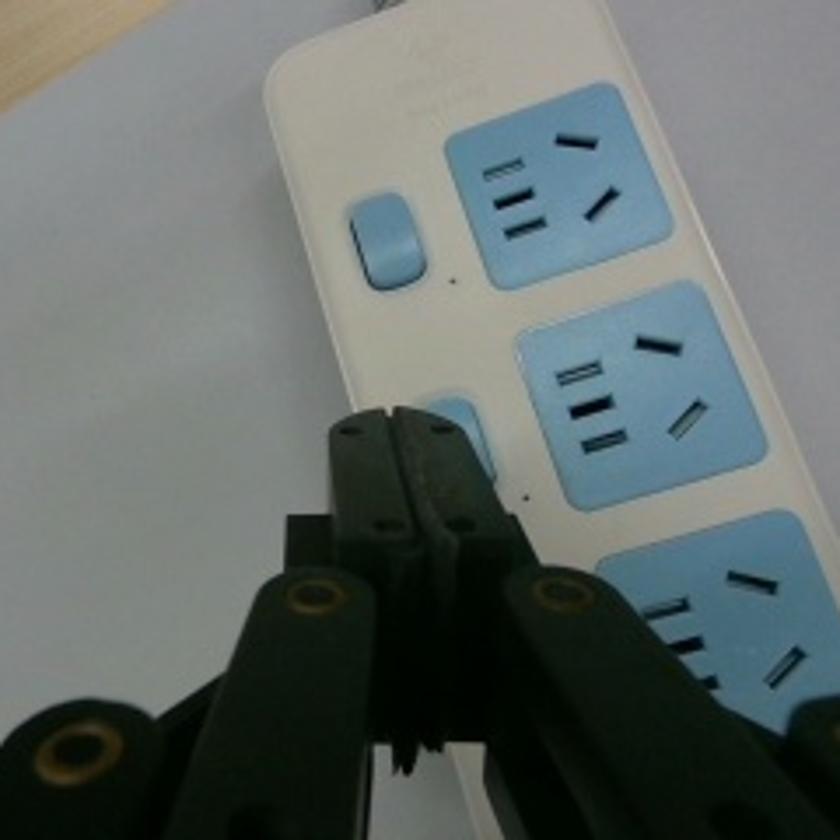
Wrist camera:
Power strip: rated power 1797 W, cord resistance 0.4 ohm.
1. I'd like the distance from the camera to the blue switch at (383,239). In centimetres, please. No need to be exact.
14cm.
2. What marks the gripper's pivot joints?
Brass-coloured rings
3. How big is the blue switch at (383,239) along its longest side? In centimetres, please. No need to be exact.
2cm.
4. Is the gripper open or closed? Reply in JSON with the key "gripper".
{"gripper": "closed"}
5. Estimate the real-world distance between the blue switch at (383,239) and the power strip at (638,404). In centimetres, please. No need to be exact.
6cm.
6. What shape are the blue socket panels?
They are square with rounded corners.
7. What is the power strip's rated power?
1797 W
